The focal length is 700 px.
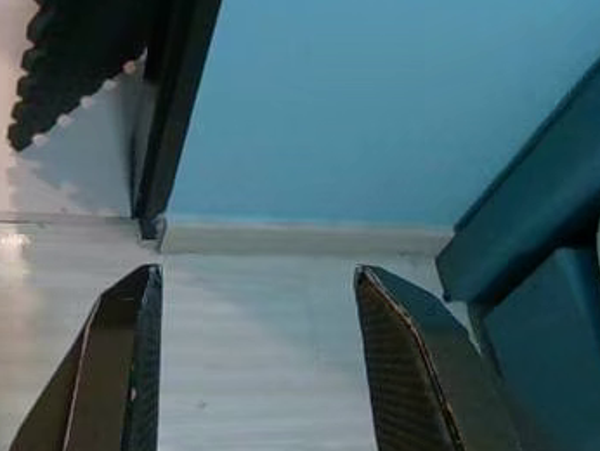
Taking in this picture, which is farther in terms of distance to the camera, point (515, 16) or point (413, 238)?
point (413, 238)

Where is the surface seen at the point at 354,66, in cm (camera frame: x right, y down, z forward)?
(5.5, -16.6, 74.5)

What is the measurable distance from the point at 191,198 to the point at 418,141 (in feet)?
0.947

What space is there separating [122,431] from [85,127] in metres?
1.026

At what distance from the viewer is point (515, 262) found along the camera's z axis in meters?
0.979

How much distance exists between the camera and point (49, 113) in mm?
967

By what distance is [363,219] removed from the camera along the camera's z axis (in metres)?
1.005

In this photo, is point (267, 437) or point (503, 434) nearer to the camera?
point (503, 434)

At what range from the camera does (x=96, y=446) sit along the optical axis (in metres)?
0.072

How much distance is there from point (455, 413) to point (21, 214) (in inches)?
36.35

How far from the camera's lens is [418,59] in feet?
2.474

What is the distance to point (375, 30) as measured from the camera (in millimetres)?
708

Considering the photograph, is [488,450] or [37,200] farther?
[37,200]

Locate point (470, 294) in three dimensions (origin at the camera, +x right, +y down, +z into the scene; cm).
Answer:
(23.9, 9.7, 105.2)

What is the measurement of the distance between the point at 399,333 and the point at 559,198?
849mm

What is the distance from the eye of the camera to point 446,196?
3.223 ft

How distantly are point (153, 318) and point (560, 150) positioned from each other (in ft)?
2.802

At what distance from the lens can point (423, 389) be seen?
0.084 metres

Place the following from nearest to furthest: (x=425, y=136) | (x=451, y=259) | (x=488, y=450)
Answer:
(x=488, y=450)
(x=425, y=136)
(x=451, y=259)

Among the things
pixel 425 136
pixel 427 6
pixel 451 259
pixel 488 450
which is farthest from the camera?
pixel 451 259

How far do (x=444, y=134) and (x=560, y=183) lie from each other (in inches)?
5.84

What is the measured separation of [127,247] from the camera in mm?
946

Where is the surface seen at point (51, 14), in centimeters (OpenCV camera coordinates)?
(-27.8, -23.6, 75.4)
